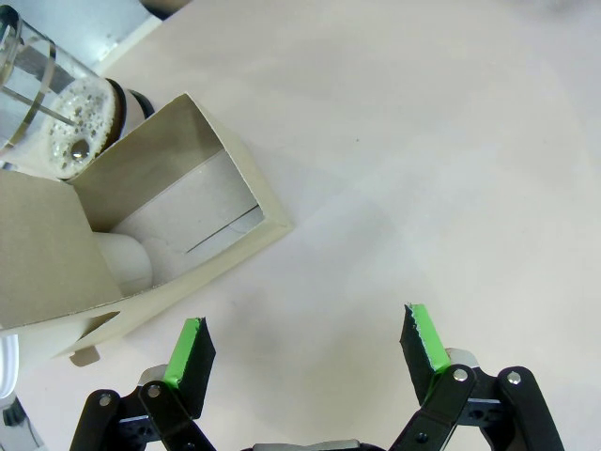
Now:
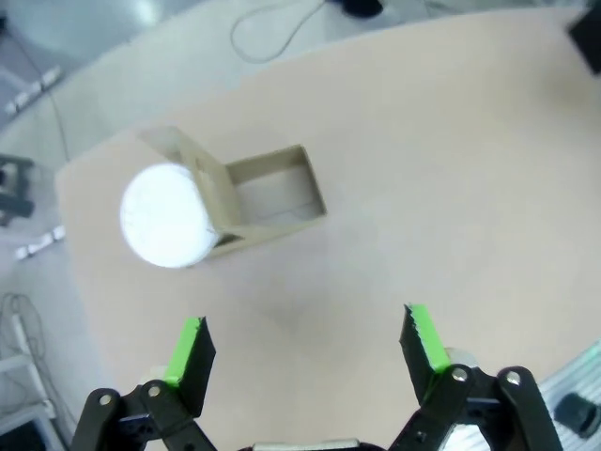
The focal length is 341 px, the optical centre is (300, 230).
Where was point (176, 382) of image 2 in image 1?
on the gripper
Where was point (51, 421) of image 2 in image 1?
out of view
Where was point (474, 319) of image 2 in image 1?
[579, 314]
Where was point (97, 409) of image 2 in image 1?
on the gripper
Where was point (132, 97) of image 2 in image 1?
hidden
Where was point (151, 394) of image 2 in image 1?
on the gripper
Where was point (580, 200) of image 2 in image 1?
out of view
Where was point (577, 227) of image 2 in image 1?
out of view
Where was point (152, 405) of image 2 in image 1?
on the gripper
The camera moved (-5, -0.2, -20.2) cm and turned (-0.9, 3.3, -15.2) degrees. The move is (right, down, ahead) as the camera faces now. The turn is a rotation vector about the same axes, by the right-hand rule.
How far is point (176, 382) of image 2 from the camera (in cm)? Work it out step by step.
Same point in image 1: it moves with the camera, so can't triangulate
Estimated depth ≈ 9.7 cm
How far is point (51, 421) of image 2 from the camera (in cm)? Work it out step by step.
Same point in image 1: out of view, so can't triangulate
Estimated depth ≈ 129.9 cm
